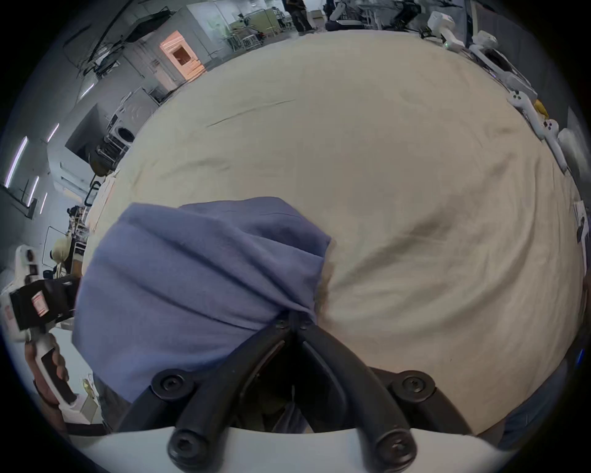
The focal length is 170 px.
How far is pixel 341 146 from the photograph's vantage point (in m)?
0.127

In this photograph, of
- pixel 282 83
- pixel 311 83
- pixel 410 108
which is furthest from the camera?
pixel 282 83

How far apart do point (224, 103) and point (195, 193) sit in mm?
202

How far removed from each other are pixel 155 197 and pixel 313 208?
231 millimetres

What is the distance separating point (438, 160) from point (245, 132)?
19.4cm

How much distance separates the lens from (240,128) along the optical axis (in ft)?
0.588

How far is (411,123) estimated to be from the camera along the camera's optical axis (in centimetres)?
11.6

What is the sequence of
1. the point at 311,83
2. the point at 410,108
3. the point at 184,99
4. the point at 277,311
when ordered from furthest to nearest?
the point at 184,99 → the point at 311,83 → the point at 410,108 → the point at 277,311

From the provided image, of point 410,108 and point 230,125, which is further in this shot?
point 230,125

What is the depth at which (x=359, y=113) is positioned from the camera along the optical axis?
0.135 m

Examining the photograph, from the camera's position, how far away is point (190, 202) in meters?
0.159

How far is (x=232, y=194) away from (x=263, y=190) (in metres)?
0.030

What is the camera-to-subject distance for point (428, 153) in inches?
4.05

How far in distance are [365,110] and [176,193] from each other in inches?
8.99

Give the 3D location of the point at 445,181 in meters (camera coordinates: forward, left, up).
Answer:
(0.093, -0.110, 0.040)

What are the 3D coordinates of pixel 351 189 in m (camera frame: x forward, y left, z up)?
(0.112, -0.038, 0.032)

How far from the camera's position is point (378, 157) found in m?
0.114

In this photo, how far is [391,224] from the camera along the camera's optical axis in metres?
0.101

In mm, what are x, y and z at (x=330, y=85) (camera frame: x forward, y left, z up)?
(166, -45, 193)

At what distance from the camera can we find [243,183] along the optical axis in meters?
0.142

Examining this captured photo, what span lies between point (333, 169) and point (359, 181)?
0.021 m

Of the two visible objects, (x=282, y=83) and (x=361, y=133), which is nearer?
(x=361, y=133)

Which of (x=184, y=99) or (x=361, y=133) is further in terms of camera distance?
(x=184, y=99)
